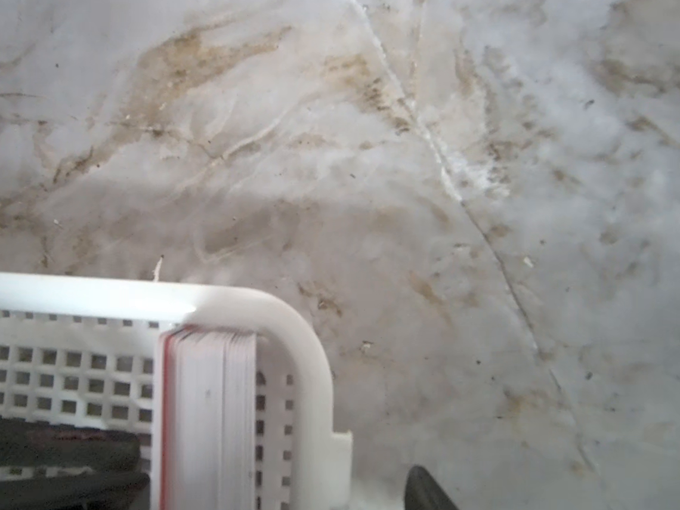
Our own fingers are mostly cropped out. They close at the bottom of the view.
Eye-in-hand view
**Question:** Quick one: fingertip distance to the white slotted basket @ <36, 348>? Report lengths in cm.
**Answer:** My estimate: 9.5 centimeters.

